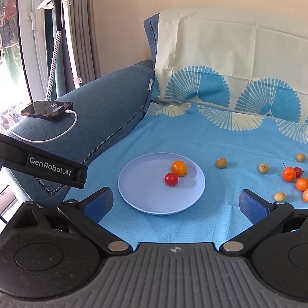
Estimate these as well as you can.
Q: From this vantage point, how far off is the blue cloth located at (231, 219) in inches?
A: 14.0 in
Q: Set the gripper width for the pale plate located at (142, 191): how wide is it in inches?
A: 7.6 in
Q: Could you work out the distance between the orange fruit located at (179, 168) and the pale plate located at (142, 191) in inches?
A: 4.0 in
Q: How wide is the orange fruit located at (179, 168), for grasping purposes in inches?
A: 1.5 in
